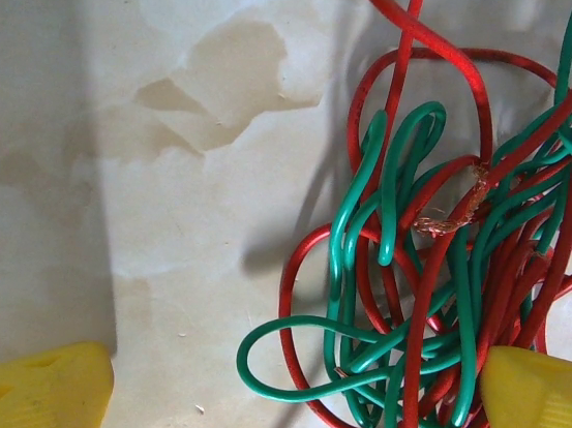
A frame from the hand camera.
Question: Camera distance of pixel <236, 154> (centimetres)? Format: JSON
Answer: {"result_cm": 10.5}

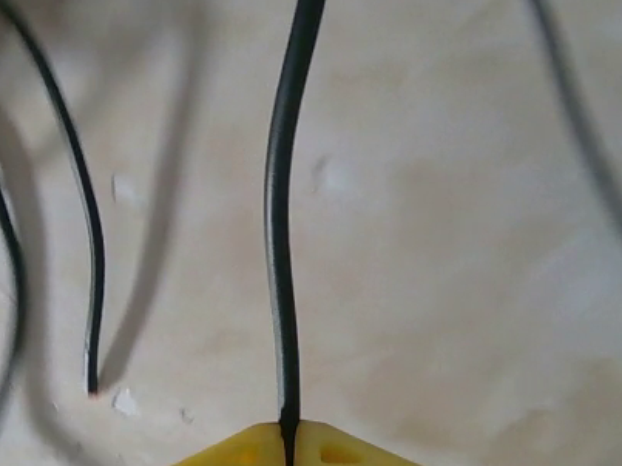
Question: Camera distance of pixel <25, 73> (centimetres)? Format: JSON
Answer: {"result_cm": 14.9}

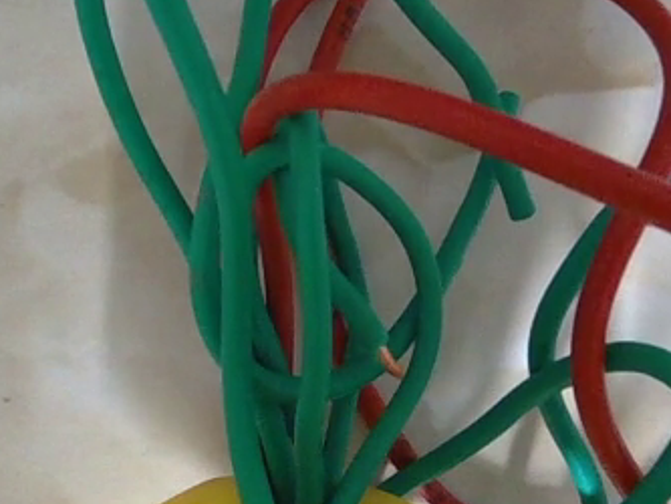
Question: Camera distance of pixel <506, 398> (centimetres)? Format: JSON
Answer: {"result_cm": 10.1}

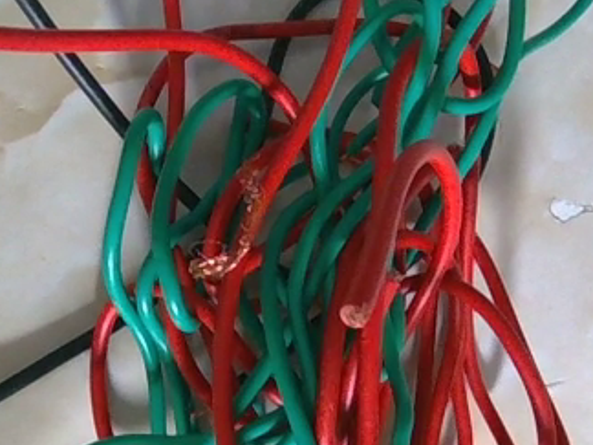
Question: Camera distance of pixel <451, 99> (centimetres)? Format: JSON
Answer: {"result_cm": 14.0}

